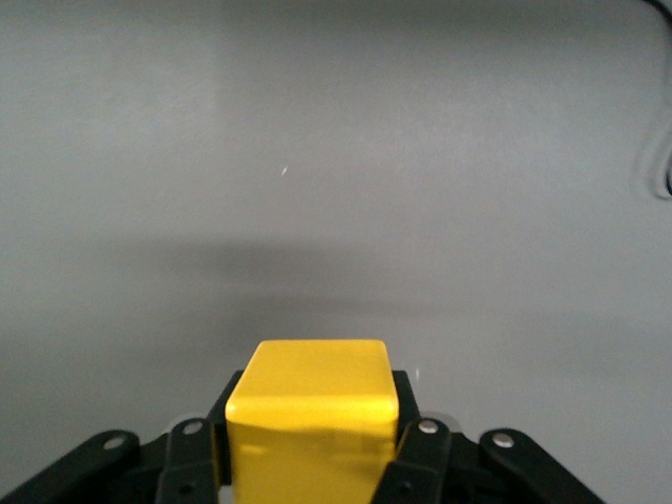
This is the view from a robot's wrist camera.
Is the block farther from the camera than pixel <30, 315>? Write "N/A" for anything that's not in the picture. no
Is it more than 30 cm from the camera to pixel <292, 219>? yes
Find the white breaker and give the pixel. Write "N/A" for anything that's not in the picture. N/A
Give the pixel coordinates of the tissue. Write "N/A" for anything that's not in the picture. N/A
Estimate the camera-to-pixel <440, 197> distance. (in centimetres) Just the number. 36
